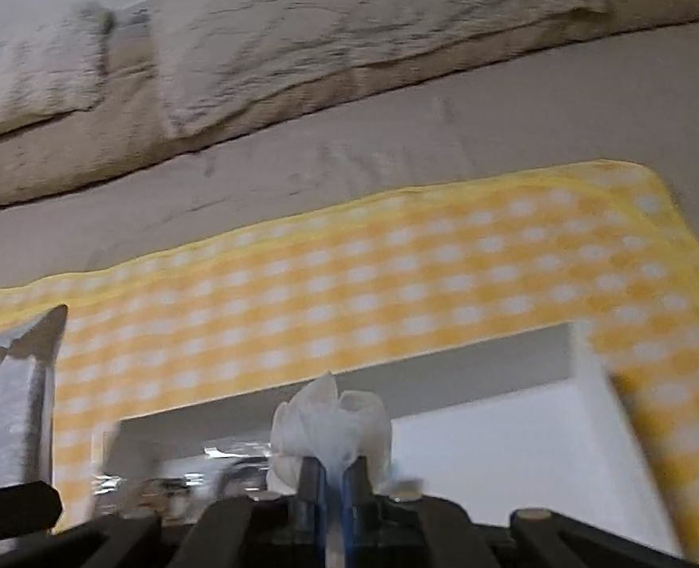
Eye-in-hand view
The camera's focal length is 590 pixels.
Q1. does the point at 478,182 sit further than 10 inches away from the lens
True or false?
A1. true

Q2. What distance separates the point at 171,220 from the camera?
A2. 27.8 inches

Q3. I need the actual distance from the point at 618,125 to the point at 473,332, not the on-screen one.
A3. 13.7 inches

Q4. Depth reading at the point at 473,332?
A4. 17.1 inches

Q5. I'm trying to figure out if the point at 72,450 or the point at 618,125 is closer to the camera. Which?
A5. the point at 72,450

